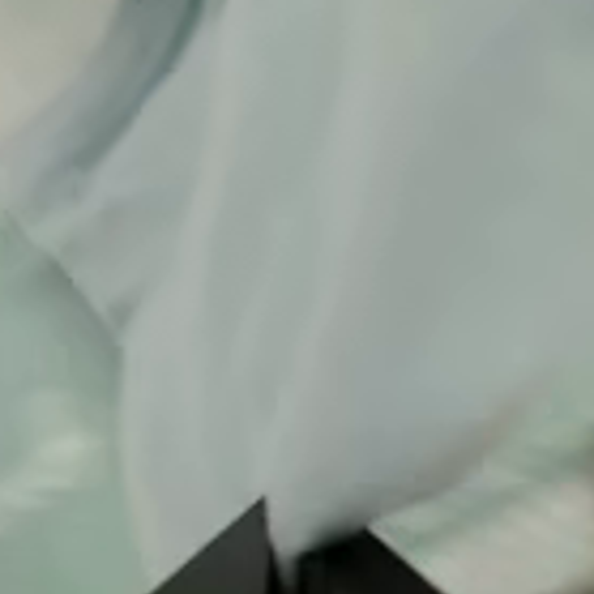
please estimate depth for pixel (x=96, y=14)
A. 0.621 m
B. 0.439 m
B. 0.439 m
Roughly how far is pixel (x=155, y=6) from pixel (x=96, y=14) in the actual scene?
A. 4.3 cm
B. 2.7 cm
B. 2.7 cm
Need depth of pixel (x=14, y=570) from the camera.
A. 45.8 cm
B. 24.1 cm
A. 45.8 cm
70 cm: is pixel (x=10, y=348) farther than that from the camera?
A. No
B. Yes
A. No
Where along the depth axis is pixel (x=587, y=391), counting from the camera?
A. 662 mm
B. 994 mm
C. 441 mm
C. 441 mm
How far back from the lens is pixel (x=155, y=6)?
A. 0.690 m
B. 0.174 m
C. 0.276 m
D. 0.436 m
D. 0.436 m
